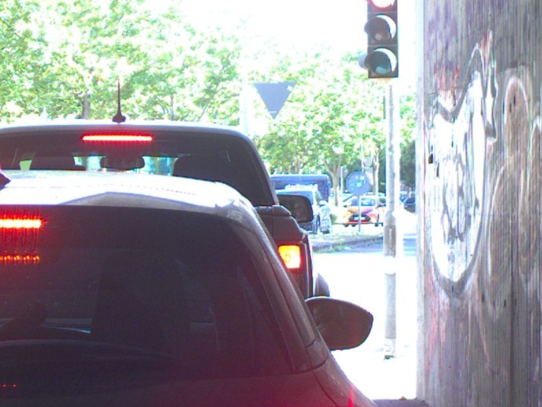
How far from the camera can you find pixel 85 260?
15.4 feet

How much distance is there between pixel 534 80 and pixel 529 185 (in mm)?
573

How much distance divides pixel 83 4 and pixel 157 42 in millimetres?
12039

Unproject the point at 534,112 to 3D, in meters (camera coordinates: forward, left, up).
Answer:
(11.84, -1.31, 0.45)

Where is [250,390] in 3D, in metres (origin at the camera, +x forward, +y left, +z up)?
(4.50, 0.04, -0.35)

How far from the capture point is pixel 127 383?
4352mm

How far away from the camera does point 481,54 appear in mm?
13854

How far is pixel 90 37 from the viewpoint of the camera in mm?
67056

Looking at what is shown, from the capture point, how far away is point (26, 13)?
60889 millimetres

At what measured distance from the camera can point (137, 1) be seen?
3120 inches

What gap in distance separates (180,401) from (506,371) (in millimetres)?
8519

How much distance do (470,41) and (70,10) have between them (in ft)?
155

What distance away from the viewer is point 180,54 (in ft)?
257

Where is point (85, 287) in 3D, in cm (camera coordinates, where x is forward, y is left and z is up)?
(468, 37, -17)

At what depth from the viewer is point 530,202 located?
12.0m

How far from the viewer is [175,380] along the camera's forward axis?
450 cm

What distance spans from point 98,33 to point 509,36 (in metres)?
55.1
